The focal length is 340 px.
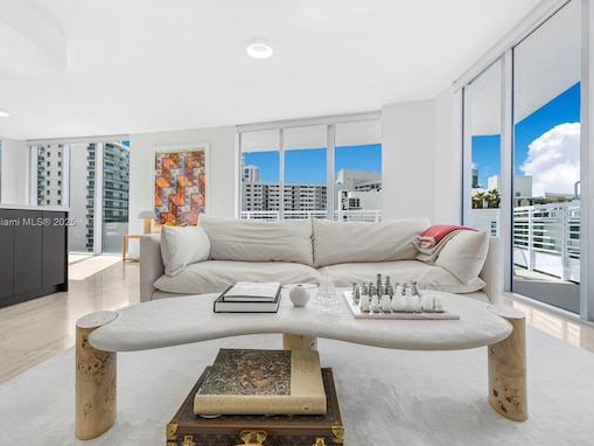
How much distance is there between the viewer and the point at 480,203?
4058 mm

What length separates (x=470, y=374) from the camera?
5.04ft

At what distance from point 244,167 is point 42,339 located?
4.38 m

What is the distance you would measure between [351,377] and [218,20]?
9.55 ft

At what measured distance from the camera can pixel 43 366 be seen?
1662 millimetres

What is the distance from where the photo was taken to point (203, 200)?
20.0 ft

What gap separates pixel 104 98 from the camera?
183 inches

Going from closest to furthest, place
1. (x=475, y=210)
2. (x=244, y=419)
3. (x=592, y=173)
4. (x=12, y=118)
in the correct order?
1. (x=244, y=419)
2. (x=592, y=173)
3. (x=475, y=210)
4. (x=12, y=118)

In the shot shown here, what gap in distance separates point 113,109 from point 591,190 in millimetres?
5626

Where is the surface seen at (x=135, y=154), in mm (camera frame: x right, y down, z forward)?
(-2983, -1266, 6399)

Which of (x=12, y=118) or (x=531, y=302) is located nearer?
(x=531, y=302)

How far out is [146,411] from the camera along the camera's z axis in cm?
124

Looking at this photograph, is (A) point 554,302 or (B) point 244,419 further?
(A) point 554,302

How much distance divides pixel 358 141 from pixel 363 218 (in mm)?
1244

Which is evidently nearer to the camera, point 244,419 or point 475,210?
point 244,419

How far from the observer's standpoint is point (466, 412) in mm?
1223

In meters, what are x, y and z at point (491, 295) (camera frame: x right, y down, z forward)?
(1.23, 0.46, 2.15)

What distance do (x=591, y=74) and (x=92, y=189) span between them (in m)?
7.36

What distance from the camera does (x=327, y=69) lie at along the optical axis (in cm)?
380

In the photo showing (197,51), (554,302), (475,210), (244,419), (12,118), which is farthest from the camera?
(12,118)

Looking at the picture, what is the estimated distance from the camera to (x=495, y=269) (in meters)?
2.15

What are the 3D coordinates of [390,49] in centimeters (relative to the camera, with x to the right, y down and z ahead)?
(92, -171, 337)

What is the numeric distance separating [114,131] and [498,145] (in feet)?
20.0
